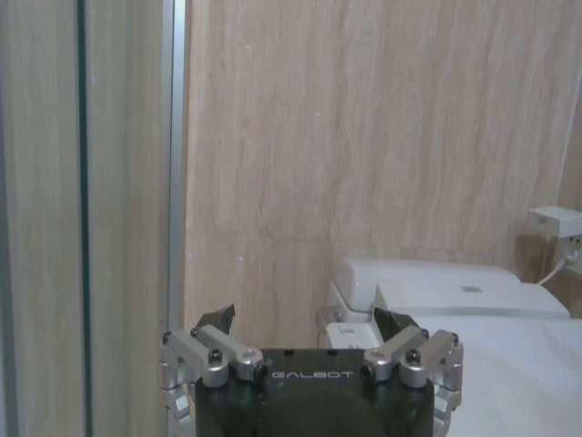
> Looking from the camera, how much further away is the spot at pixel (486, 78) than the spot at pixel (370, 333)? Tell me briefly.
229 millimetres behind.
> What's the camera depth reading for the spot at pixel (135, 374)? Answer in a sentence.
It's 608 millimetres away.
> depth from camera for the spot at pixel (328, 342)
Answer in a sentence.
The spot at pixel (328, 342) sits about 522 millimetres away.
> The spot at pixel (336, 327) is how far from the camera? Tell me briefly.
Estimated at 543 millimetres.
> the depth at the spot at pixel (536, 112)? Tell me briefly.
800 millimetres or so.
